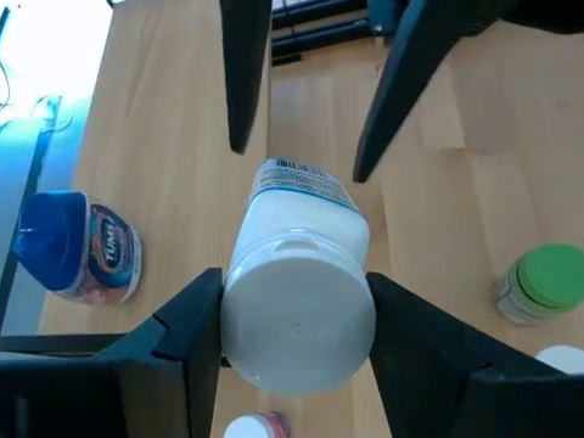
how far left or right do the fingers have to go to be in line with the white bottle seen at column 298, row 305
Answer in mm. Leave out the unit. Use signs: + is right.
-3
The blue-capped bottle seen at column 76, row 245 sits on which side of the fingers, left or right?
left
How deep is the blue-capped bottle seen at column 76, row 245 relative to the fingertips, in the gripper's pointing direction? Answer in mm. Leave out the unit.
126
please estimate depth for the white bottle seen at column 298, row 305
Answer in mm. Leave out the unit.
87
